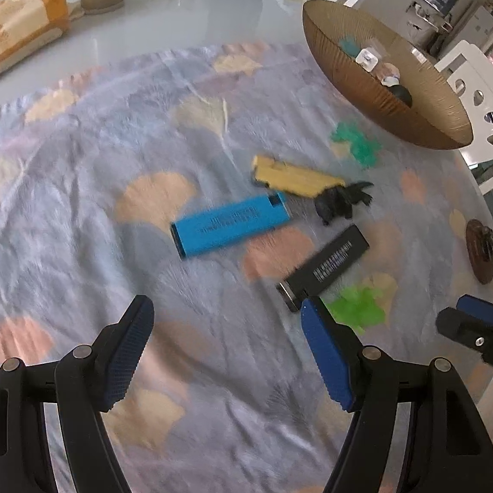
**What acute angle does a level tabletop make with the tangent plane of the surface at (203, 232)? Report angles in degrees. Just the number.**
1

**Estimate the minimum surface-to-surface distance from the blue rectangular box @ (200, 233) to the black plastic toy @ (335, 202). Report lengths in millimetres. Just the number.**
18

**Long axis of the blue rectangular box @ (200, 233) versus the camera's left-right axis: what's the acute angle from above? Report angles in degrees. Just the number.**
24

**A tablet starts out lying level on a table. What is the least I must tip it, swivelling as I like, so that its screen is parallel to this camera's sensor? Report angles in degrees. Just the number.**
23

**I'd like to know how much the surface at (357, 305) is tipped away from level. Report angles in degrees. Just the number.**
1

